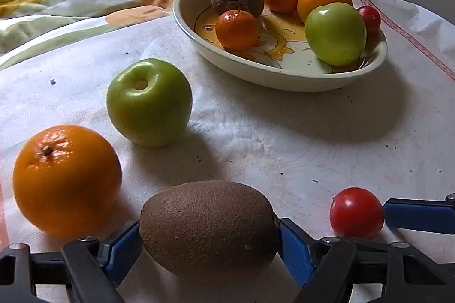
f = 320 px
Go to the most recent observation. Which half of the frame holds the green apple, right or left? Left.
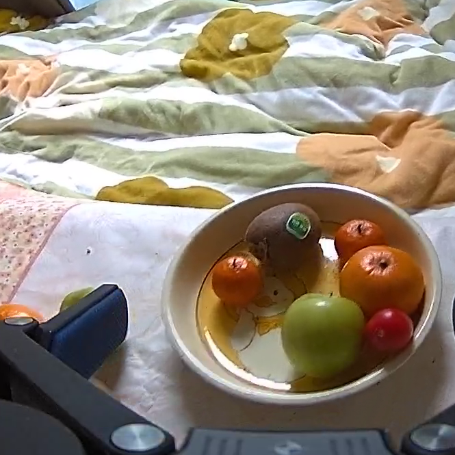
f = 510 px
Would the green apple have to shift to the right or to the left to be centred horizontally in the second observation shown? Left.
